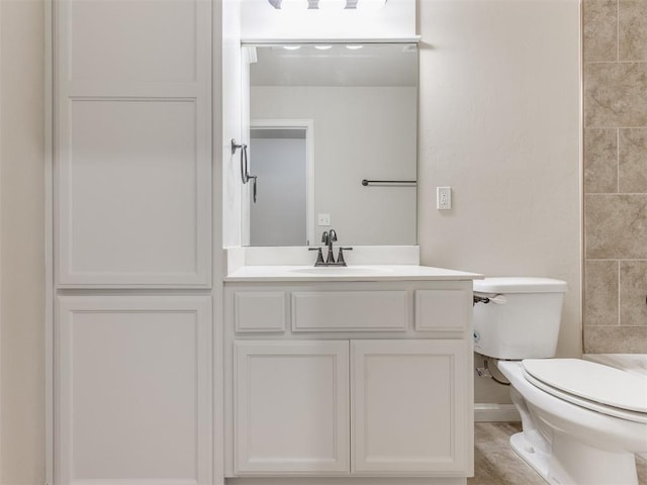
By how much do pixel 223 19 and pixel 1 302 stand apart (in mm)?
1160

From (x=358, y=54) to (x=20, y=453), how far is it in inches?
80.5

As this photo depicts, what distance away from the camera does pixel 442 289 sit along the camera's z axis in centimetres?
131

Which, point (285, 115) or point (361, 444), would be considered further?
point (285, 115)

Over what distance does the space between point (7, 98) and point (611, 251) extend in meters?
2.47

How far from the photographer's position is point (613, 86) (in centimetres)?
184

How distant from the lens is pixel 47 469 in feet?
4.17

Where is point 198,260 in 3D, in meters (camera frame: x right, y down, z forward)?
(-0.42, 0.06, 1.30)

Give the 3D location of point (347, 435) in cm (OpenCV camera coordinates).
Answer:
(8, 66, 130)

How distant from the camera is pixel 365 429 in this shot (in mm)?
1309

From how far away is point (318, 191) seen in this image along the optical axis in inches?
74.4

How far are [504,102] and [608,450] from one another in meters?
1.50

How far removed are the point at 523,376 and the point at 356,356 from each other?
70 centimetres

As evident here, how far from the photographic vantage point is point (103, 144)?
50.8 inches

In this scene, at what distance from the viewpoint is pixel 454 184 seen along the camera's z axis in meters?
1.89

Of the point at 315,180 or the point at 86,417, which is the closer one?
the point at 86,417

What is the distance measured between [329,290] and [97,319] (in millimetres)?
785

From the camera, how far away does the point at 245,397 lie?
1299 mm

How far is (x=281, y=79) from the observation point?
1.87 meters

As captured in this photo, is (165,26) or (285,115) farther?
(285,115)

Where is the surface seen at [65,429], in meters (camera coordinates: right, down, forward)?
(-0.86, 0.62, 1.28)
